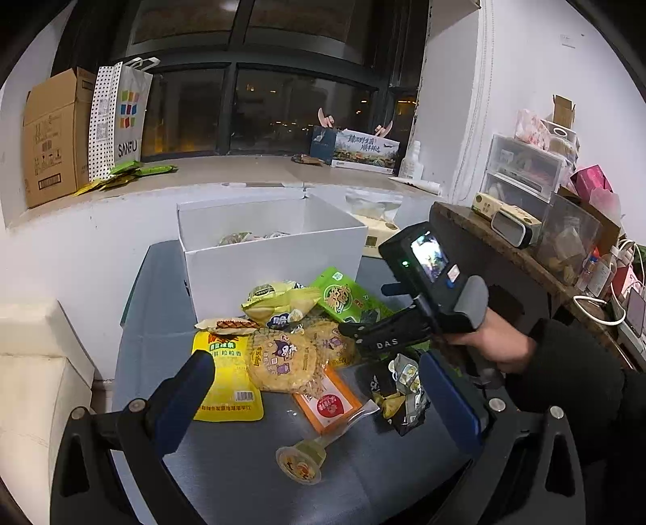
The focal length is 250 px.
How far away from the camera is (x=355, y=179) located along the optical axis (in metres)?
0.724

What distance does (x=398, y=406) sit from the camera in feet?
0.699

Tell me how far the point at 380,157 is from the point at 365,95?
408 mm

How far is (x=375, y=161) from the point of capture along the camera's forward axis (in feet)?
3.014

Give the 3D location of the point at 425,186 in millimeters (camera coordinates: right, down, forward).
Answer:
(391, -339, 802)

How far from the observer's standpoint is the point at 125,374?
0.223 metres

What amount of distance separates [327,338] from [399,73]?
127.6cm

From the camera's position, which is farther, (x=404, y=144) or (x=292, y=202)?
(x=404, y=144)

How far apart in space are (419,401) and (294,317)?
17.6 centimetres

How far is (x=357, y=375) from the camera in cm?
28.7

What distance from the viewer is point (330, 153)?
0.858 m

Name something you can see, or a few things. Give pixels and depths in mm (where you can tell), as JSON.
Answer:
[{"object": "white open box", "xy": [274, 258], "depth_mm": 329}, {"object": "SANFU bag", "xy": [120, 117]}, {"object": "jelly cup", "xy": [300, 462], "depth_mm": 174}, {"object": "cluttered wooden shelf", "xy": [537, 258]}, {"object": "yellow bag", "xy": [226, 375], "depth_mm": 246}, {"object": "cream sofa", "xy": [36, 383]}]

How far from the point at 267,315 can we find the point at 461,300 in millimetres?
212

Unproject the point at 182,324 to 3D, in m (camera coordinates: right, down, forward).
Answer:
(-0.194, 0.064, 0.313)

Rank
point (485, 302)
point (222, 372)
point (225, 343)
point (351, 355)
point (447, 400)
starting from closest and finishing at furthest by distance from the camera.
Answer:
point (447, 400) < point (485, 302) < point (222, 372) < point (225, 343) < point (351, 355)

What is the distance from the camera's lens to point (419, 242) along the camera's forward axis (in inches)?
8.62

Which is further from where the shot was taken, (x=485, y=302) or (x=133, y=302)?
(x=133, y=302)

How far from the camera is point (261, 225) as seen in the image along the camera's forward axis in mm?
502
